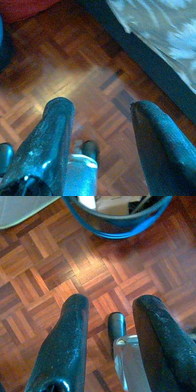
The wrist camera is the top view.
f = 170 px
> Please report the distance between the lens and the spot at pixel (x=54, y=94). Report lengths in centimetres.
67.5 centimetres
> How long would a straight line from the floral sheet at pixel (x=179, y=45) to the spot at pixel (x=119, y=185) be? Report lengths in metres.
0.550 metres
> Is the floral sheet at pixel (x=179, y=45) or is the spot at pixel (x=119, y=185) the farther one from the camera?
The spot at pixel (x=119, y=185)
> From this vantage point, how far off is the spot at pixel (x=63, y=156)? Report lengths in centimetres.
6.4 centimetres
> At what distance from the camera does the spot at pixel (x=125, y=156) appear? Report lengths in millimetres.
659 millimetres
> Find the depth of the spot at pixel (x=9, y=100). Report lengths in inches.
26.2 inches
